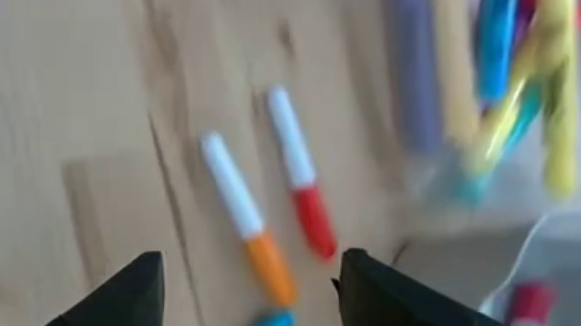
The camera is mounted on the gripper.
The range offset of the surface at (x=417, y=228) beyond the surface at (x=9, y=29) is nine centimetres.
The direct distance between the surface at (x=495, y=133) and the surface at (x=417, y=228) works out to six centimetres.
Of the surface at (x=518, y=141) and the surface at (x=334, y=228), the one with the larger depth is the surface at (x=518, y=141).
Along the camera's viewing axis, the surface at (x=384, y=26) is thirty-one centimetres out.
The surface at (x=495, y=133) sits twenty-eight centimetres from the camera.
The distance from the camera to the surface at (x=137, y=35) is twenty-three centimetres.
